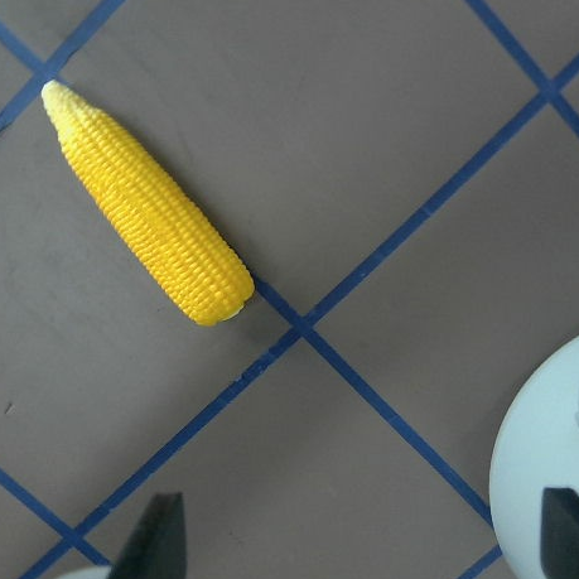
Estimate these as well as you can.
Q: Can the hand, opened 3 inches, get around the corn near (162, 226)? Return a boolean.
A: true
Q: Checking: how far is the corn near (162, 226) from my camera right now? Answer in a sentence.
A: Measured from the camera, the corn near (162, 226) is 14 inches away.
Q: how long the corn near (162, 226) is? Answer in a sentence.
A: The real-world length of the corn near (162, 226) comes to approximately 7 inches.
